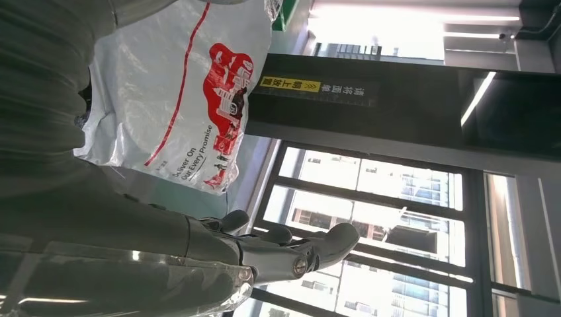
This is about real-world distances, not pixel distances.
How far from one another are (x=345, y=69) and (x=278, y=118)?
11.8 centimetres

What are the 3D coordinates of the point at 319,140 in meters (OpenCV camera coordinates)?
(0.053, -0.028, 0.373)

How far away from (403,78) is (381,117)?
66 millimetres

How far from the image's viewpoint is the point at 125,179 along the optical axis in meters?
0.344

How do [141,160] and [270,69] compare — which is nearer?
[141,160]

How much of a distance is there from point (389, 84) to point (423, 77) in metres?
0.042

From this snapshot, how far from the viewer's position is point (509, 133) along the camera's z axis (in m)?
0.308

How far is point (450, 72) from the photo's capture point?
0.354 metres

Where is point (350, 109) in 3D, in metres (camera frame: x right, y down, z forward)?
(0.091, -0.067, 0.365)

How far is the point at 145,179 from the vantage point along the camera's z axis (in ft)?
1.225

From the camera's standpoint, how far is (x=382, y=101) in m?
0.361

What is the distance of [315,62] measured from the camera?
413mm

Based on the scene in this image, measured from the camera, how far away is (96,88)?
0.246 meters

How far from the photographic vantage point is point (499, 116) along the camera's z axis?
318 millimetres

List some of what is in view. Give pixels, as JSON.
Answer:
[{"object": "bag", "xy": [178, 99]}]

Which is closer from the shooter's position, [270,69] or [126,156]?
[126,156]

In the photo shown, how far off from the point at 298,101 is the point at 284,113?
0.087ft
